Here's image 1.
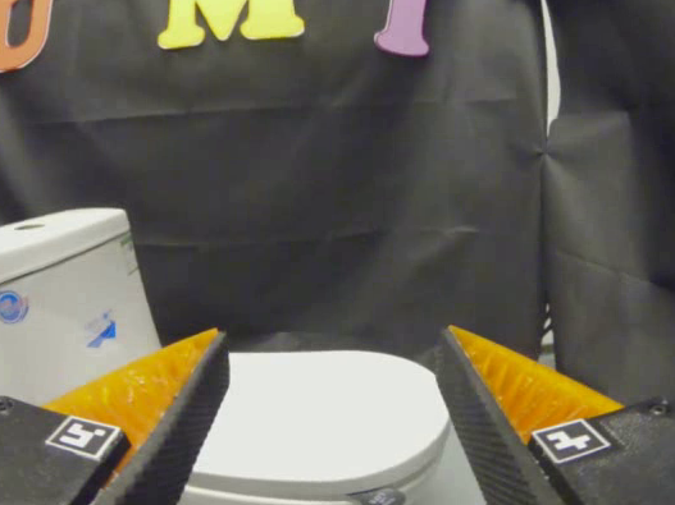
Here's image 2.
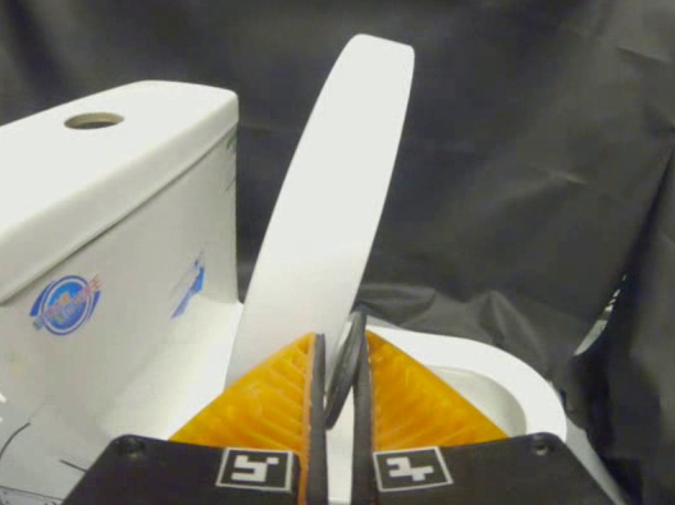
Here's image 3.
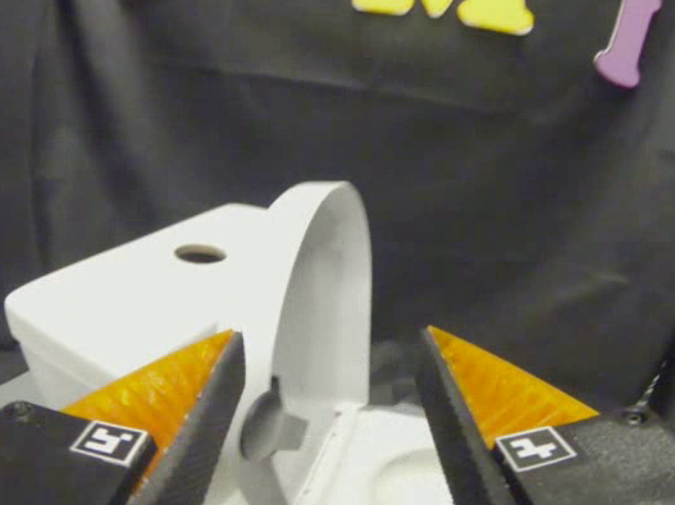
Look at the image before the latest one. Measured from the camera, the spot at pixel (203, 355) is 47.5 centimeters away.
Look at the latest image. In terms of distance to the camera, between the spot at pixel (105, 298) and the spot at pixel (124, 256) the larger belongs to the spot at pixel (124, 256).
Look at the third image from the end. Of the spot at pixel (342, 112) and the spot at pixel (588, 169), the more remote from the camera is the spot at pixel (342, 112).
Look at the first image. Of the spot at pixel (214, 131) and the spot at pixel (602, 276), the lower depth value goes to the spot at pixel (602, 276).
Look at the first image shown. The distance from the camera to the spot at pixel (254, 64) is 92.2 centimeters.
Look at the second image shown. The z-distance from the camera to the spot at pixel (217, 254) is 46.7 centimeters.
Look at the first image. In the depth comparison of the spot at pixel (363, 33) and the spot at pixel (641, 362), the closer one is the spot at pixel (641, 362).
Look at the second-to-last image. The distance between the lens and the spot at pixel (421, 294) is 122.8 centimeters.
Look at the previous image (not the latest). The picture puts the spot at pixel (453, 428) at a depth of 9.0 centimeters.
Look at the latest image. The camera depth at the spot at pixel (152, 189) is 97.7 centimeters.
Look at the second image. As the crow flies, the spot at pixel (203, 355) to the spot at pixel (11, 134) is 35.5 centimeters.
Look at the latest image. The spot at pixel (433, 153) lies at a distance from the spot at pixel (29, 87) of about 105.3 centimeters.
